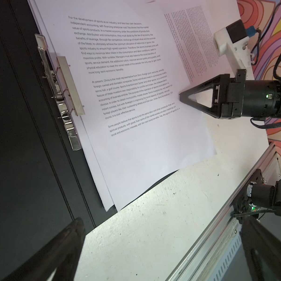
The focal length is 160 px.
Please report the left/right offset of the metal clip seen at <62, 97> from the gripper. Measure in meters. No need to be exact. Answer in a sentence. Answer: The arm's lateral step to align the jaws with the metal clip seen at <62, 97> is 0.13 m to the left.
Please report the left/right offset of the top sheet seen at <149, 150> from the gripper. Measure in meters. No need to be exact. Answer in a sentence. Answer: The arm's lateral step to align the jaws with the top sheet seen at <149, 150> is 0.02 m to the left.
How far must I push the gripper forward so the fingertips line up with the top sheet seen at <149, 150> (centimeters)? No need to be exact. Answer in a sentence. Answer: The remaining forward travel before the fingers are even with the top sheet seen at <149, 150> is 18 cm.
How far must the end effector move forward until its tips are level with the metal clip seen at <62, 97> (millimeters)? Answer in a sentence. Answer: Only counting the approach direction, the metal clip seen at <62, 97> is forward of the fingertip plane by 143 mm.
